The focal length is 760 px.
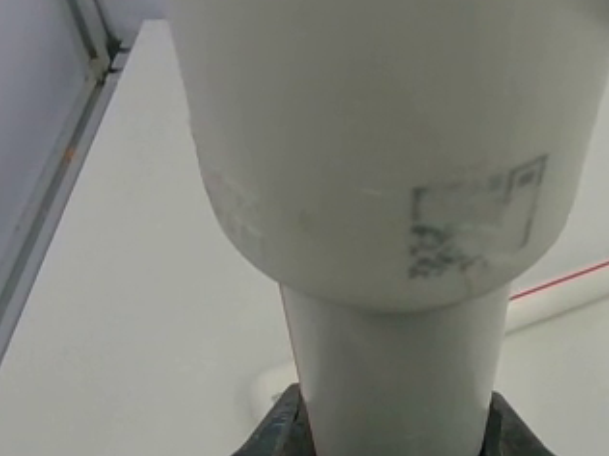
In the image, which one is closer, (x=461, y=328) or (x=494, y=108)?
(x=494, y=108)

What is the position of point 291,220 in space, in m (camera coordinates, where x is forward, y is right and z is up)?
(0.072, -0.001, 0.001)

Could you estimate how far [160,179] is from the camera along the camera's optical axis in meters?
0.592

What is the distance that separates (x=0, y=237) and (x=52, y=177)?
67mm

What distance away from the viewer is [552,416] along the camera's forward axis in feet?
1.376

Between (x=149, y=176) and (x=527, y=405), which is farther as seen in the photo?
(x=149, y=176)

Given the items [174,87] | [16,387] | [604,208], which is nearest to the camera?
[16,387]

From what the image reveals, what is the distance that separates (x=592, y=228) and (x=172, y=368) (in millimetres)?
297

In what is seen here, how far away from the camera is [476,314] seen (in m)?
0.084

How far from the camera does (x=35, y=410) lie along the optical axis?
1.539ft

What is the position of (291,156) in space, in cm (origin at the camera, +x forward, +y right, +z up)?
(6.7, -0.1, 0.6)

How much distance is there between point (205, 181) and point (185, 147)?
0.542 metres

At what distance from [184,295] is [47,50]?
0.933 ft

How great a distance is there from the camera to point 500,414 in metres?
0.118

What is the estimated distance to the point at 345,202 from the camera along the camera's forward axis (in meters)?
0.068

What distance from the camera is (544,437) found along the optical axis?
41.1 cm

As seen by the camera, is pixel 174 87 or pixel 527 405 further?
pixel 174 87

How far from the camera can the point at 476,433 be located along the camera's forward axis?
10.6cm

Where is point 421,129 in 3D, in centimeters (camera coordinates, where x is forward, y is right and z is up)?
(6.1, 0.9, 0.8)

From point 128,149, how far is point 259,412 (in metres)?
0.264

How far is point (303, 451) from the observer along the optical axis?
10.8 cm

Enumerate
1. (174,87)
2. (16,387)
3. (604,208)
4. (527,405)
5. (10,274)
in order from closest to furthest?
1. (527,405)
2. (16,387)
3. (604,208)
4. (10,274)
5. (174,87)
